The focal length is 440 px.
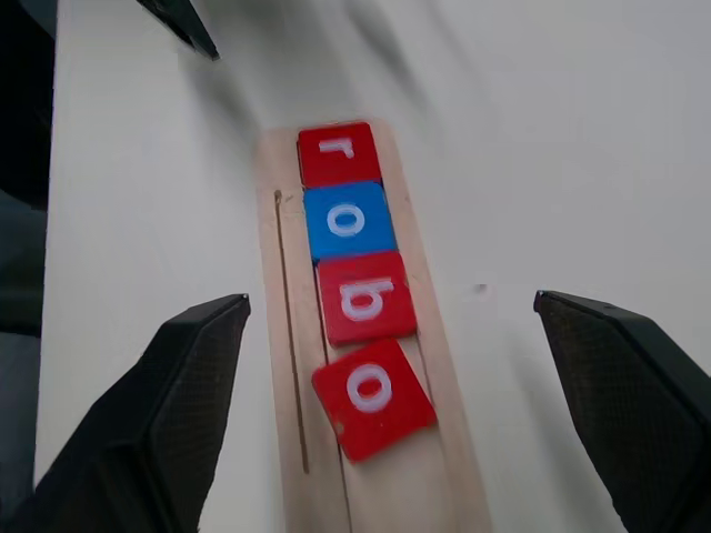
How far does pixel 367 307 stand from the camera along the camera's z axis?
0.461 feet

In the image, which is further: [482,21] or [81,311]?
[482,21]

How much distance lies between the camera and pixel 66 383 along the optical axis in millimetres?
143

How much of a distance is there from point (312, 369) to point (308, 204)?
0.190 feet

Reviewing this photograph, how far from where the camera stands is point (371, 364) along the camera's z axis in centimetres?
13.3

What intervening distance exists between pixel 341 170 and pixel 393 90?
5.7 cm

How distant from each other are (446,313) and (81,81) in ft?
0.628

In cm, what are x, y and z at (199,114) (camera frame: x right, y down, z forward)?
(-6.5, -6.5, 18.8)

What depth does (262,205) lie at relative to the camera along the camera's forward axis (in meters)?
0.162

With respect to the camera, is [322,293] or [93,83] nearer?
[322,293]

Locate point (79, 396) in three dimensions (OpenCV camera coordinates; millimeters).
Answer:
(-87, 42, 141)

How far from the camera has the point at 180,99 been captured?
0.192 m

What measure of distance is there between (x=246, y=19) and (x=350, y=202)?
0.412ft

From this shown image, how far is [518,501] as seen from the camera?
127 mm

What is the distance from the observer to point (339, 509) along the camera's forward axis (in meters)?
0.123

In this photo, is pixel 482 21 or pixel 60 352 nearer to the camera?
pixel 60 352

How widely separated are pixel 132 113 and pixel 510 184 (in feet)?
0.533

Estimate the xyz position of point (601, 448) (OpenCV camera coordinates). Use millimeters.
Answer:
(46, 33, 79)

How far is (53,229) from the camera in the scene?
166 mm

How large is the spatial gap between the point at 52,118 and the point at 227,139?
0.264 ft

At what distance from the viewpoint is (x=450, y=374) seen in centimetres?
13.6
